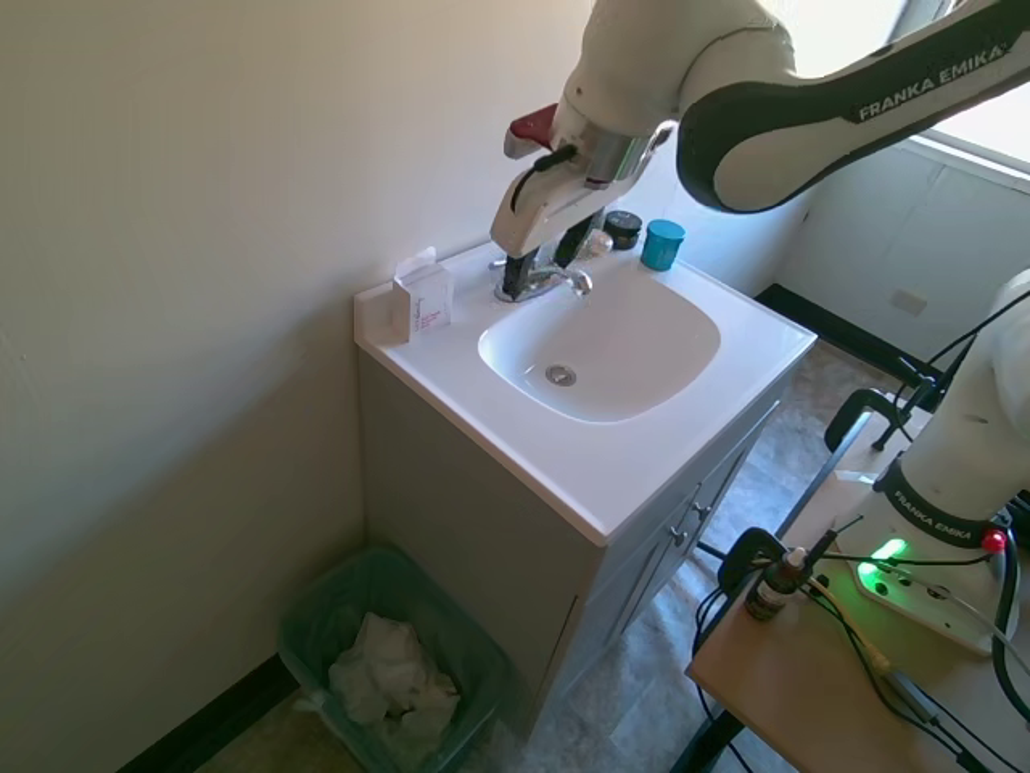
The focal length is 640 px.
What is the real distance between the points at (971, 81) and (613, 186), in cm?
30.5
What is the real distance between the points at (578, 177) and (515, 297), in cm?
16.2
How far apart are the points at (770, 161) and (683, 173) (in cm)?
6.2
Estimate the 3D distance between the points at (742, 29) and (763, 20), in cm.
1.8
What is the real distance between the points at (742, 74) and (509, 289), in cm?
31.5
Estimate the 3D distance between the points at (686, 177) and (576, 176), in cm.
12.1
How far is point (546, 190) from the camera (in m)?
0.539
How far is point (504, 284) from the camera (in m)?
0.689
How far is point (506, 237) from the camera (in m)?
0.573
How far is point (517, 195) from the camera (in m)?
0.533
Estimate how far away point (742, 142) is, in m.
0.430
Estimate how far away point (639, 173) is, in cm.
66.5
